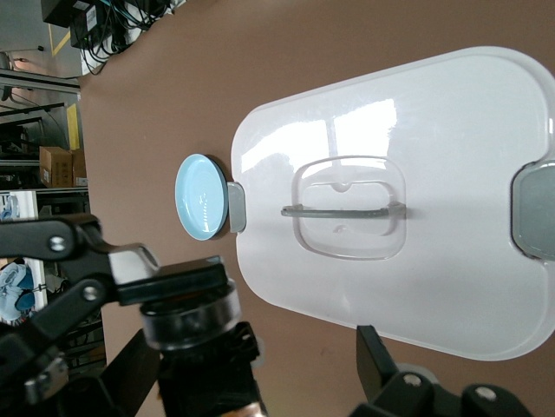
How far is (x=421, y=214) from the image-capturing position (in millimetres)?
272

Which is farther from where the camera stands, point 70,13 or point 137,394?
point 70,13

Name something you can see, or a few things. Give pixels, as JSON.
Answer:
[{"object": "silvery ring", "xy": [192, 321]}]

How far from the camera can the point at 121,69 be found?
0.95m

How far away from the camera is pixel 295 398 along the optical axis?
601 millimetres

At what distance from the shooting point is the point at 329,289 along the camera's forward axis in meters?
0.34

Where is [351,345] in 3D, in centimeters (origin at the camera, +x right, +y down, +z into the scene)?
(11.0, 20.6, 50.9)

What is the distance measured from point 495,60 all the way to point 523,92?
0.096 feet

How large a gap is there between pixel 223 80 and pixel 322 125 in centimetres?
39.9

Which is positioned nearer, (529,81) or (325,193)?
(529,81)

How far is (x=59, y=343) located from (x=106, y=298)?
3.2cm

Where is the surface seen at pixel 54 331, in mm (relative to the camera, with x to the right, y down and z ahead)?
(-105, 56, 154)

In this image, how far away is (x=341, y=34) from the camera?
47.4 centimetres

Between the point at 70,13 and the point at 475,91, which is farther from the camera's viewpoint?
the point at 70,13

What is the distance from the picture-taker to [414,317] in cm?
28.8

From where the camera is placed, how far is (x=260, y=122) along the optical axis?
1.253 feet

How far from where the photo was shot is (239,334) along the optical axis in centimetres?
16.3

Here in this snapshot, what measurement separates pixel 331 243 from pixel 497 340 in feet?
0.51
